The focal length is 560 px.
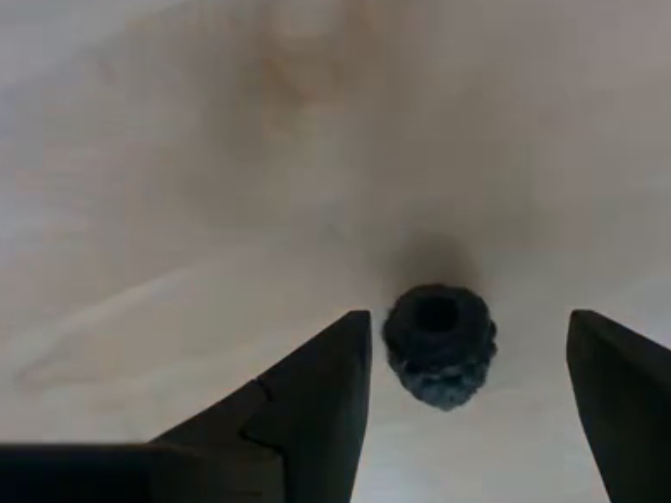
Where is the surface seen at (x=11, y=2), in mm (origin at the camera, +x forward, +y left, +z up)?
(114, 62, 48)

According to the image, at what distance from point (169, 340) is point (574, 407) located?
0.350 ft

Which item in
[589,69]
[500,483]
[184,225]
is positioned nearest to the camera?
[589,69]

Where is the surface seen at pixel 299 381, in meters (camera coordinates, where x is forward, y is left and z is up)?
(0.078, 0.005, -0.018)

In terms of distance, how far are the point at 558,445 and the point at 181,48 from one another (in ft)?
0.449

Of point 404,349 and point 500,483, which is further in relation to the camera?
point 500,483

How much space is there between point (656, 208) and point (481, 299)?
4.5 centimetres

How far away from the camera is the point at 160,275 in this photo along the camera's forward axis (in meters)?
0.138

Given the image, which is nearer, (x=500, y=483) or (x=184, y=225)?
(x=184, y=225)

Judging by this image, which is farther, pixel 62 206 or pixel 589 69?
pixel 62 206

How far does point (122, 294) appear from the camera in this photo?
0.141 metres

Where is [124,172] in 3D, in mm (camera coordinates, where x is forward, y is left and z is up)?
(127, 45, 17)

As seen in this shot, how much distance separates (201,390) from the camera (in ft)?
0.498

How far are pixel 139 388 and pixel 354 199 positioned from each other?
3.09 inches

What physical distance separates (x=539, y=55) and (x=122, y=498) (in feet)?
0.337

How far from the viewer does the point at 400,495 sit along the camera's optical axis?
16.2 cm

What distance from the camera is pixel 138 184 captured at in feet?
0.420

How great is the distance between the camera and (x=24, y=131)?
0.125 meters

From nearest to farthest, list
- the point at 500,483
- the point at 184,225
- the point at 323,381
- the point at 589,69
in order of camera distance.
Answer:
the point at 323,381
the point at 589,69
the point at 184,225
the point at 500,483

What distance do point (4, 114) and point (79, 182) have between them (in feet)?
0.064

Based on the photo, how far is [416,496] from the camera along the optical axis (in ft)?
0.532

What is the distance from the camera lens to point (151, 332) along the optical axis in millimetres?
145

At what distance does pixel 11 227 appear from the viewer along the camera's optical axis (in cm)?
13.6
